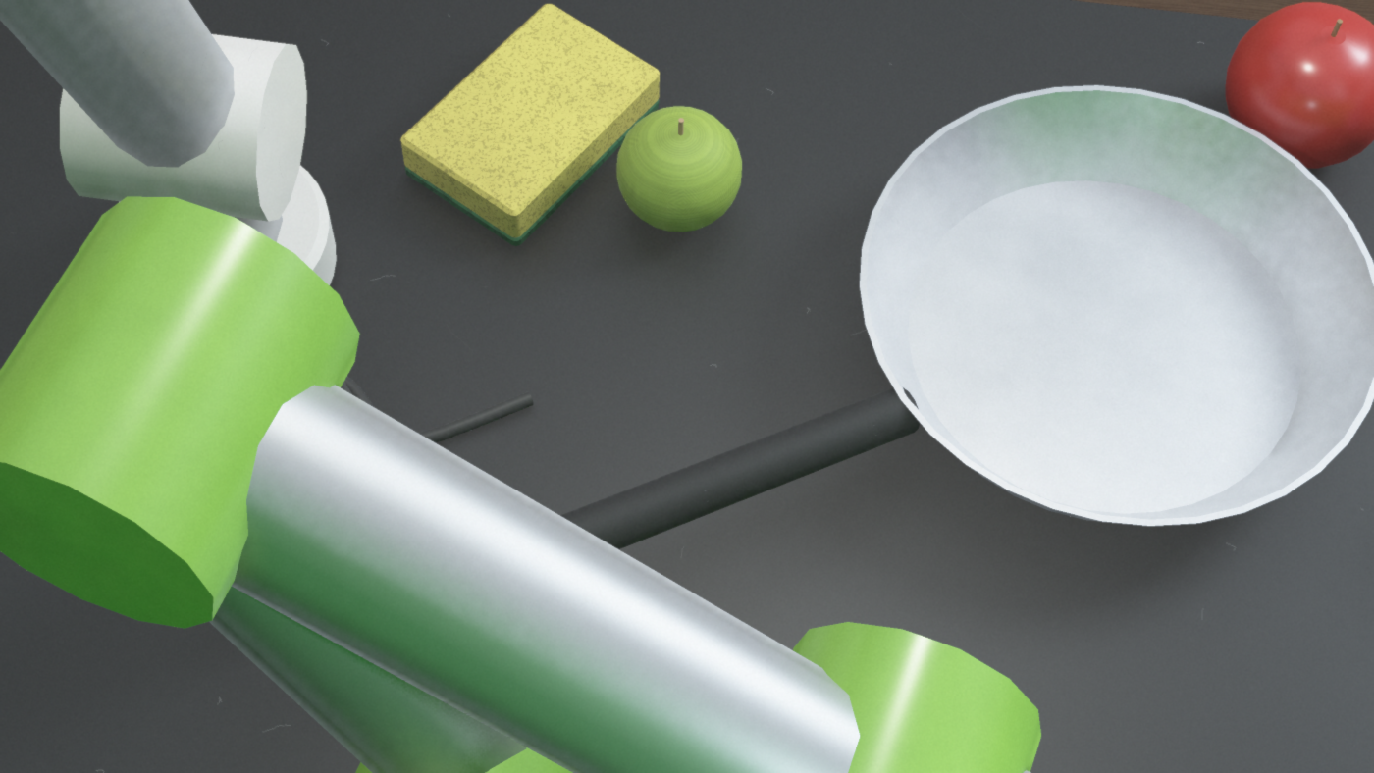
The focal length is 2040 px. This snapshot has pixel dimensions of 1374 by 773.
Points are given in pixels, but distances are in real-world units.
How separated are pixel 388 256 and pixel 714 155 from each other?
166 millimetres

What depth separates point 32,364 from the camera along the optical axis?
51.9cm

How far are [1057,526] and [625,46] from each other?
0.340 m

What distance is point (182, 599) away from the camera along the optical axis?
21.01 inches

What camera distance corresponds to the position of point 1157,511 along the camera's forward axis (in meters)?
0.921

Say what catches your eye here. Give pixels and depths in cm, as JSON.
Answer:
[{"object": "pan", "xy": [1087, 320], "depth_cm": 97.3}]

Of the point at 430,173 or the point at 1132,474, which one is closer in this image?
the point at 1132,474

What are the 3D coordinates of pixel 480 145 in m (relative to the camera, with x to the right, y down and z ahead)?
(-0.100, -0.116, 0.987)

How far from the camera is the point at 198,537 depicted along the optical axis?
0.512 meters

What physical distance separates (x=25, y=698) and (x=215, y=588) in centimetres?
38.7

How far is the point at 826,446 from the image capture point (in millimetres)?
881

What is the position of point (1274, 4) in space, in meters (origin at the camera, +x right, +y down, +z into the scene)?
(0.652, -0.424, 2.270)

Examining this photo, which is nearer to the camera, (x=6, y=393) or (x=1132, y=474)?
(x=6, y=393)

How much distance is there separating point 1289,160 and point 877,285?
21.0 centimetres

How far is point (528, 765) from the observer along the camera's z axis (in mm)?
647

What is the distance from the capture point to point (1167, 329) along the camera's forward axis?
97.2cm

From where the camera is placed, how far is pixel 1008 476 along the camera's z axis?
0.929 m

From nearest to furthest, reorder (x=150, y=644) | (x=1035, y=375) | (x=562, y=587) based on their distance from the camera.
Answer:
1. (x=562, y=587)
2. (x=150, y=644)
3. (x=1035, y=375)
